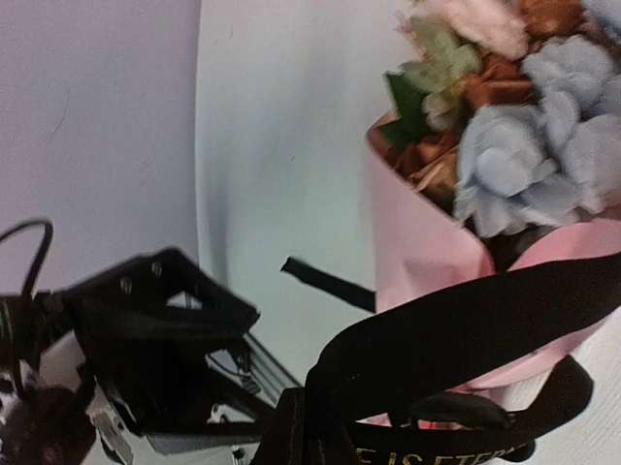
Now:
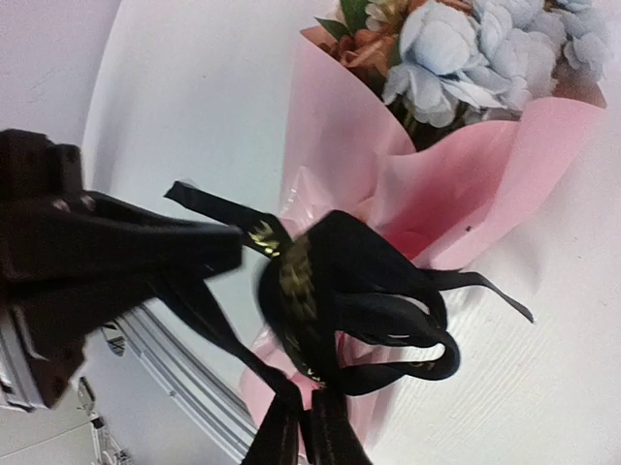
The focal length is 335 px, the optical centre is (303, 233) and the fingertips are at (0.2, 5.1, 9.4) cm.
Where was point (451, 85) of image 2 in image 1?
[516, 210]
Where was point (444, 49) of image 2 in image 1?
[504, 176]
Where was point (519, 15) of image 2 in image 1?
[584, 94]
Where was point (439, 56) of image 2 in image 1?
[500, 182]
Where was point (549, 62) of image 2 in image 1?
[618, 157]
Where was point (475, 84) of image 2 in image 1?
[540, 205]
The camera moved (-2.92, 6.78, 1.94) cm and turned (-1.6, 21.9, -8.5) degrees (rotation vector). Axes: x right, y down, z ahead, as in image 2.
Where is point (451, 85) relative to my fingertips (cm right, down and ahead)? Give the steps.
Match in image 1: (516, 210)
Lens distortion: too large to triangulate
Depth by eye ≈ 14.4 cm
Right of the camera ≈ 7.4 cm
Down from the camera ≈ -7.3 cm
From the fingertips = (right, down, depth) − fingertips = (7.4, -7.3, 14.4) − (0.2, 5.1, 9.4) = (7.2, -12.4, 5.0) cm
Between the fingers? no
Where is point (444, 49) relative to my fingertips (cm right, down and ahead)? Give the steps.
Match in image 1: (504, 176)
Lens distortion: too large to triangulate
Depth by eye ≈ 13.4 cm
Right of the camera ≈ 6.8 cm
Down from the camera ≈ -8.8 cm
From the fingertips = (right, down, depth) − fingertips = (6.8, -8.8, 13.4) − (0.2, 5.1, 9.4) = (6.6, -13.9, 4.0) cm
Between the fingers? no
